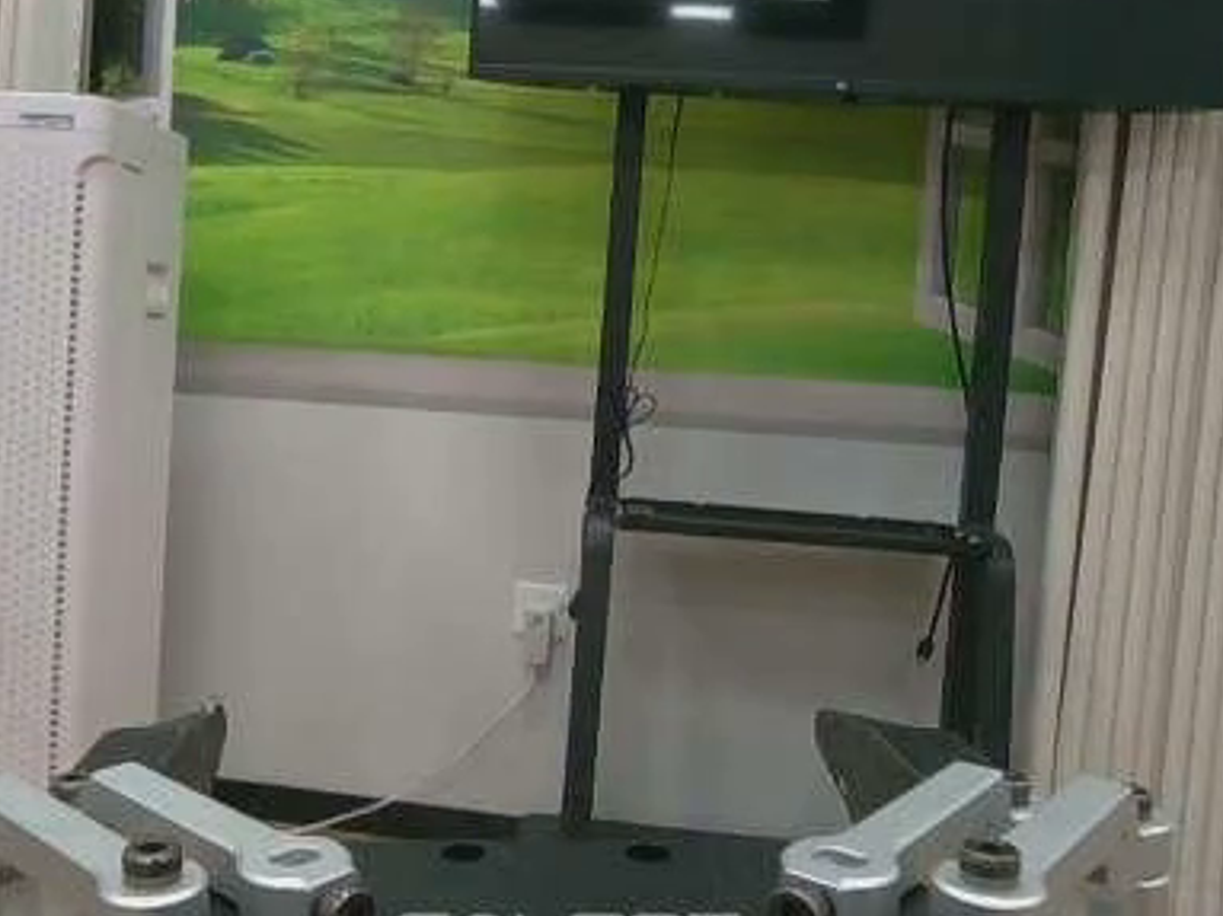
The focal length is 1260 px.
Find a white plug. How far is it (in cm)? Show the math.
Position in the image: (538, 627)
Endpoints: (535, 668), (543, 582)
Span in pixels = sqrt((543 - 535)^2 + (668 - 582)^2) = 86 px
True span: about 13.3 cm
Distance from the camera = focal length * true span / span in pixels = 1260 * 13.3 / 86 = 194.9 cm
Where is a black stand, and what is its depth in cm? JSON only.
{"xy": [985, 582], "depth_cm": 161.7}
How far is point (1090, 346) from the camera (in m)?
1.671
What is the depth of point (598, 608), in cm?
167.6
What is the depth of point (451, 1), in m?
1.897
